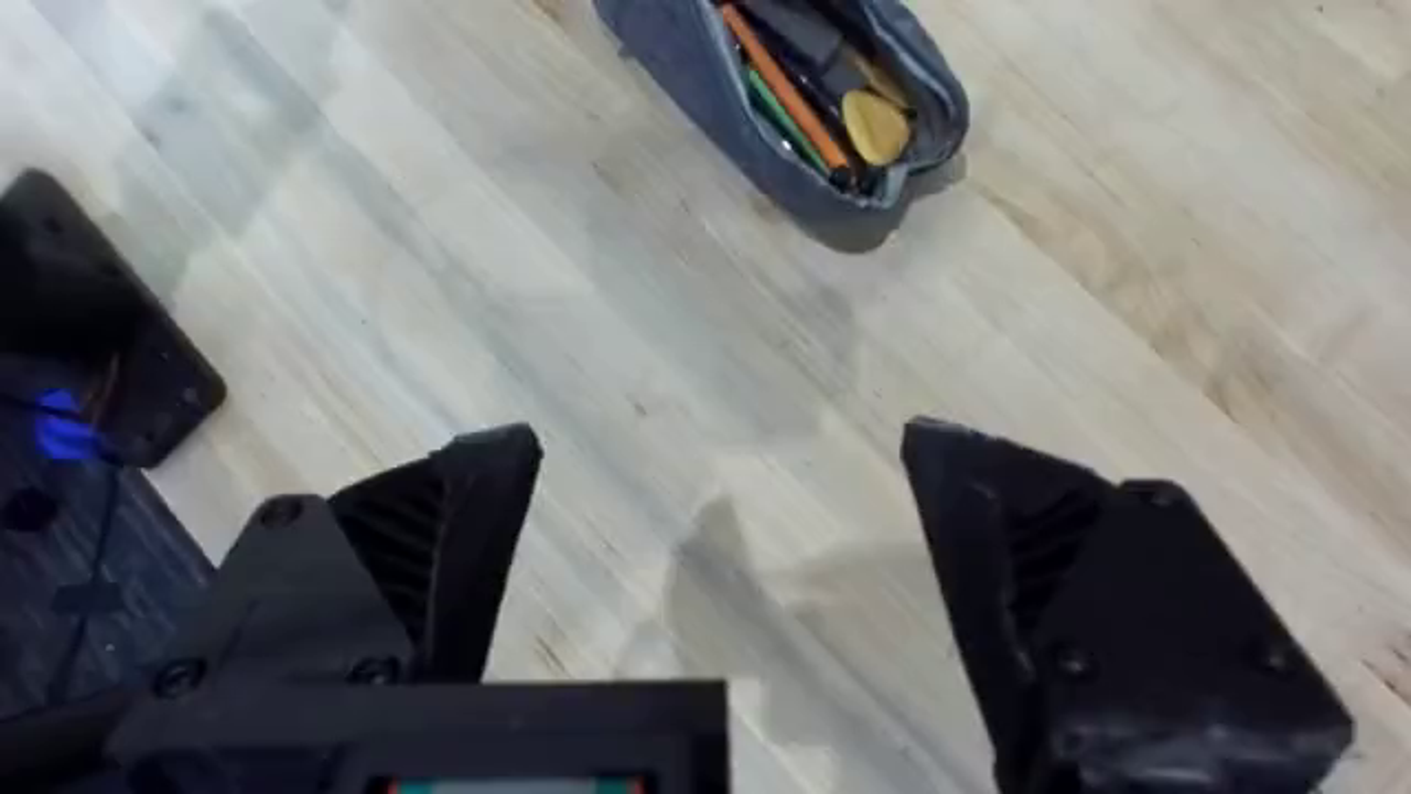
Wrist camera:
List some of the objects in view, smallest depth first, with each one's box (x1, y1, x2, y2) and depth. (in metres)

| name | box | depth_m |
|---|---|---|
| gray pencil case | [595, 0, 968, 251] | 0.408 |
| yellow round object | [842, 90, 911, 165] | 0.413 |
| orange pen | [721, 4, 851, 181] | 0.416 |

